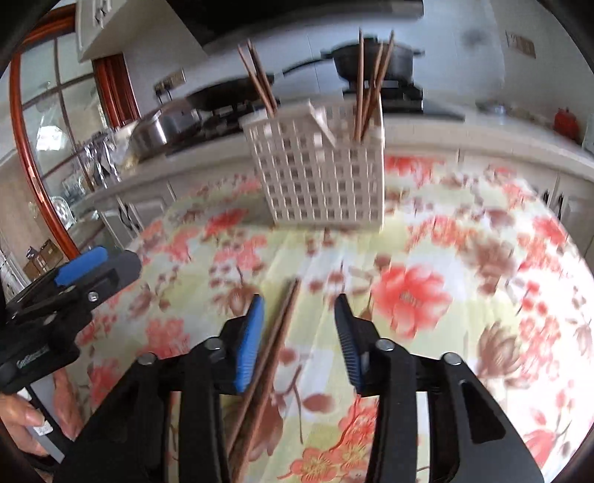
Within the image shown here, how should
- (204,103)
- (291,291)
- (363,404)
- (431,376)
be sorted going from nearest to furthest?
(431,376)
(363,404)
(291,291)
(204,103)

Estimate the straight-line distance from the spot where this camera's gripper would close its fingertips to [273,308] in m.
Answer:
0.09

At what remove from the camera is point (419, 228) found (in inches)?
9.86

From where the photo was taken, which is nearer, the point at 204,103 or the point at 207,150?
the point at 207,150

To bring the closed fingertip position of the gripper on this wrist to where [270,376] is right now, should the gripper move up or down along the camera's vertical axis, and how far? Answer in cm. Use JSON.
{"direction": "down", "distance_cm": 6.2}

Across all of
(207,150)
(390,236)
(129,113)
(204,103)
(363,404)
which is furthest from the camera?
(129,113)

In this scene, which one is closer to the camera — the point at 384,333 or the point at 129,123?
the point at 384,333

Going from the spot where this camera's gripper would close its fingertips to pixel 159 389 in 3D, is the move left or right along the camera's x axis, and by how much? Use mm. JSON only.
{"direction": "left", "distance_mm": 46}

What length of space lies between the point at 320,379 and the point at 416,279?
0.13 m

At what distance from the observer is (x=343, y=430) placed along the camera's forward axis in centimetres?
11.3

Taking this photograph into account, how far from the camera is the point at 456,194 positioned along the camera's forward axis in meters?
0.29

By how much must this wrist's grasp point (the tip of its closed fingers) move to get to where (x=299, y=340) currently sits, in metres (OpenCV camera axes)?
(0.000, 0.041, 0.047)

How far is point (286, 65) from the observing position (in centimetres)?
75.2

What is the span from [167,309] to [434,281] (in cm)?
28.9

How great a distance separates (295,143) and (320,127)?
33 mm

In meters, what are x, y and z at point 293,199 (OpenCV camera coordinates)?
(-0.006, -0.055, 0.269)

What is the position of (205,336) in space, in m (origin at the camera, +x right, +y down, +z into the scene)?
(-0.090, 0.087, 0.195)

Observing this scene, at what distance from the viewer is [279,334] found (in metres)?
0.18

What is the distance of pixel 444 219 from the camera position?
25.4cm

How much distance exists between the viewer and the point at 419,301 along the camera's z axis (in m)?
0.18

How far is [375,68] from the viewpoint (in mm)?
206

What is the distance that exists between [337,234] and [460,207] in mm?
190

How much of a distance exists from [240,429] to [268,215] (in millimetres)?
286

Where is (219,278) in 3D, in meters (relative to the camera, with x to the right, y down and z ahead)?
(-0.092, 0.039, 0.255)

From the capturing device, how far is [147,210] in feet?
2.36

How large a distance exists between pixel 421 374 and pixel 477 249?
0.22 m

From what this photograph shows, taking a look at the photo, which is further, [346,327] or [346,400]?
[346,400]
